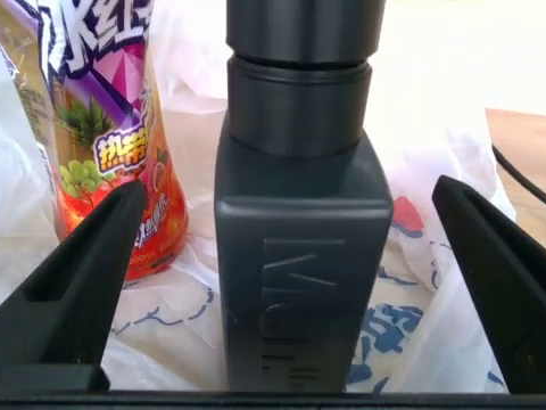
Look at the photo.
Give me the range from the camera to the dark bottle.
As far as I can tell, the dark bottle is 8.6 cm from the camera.
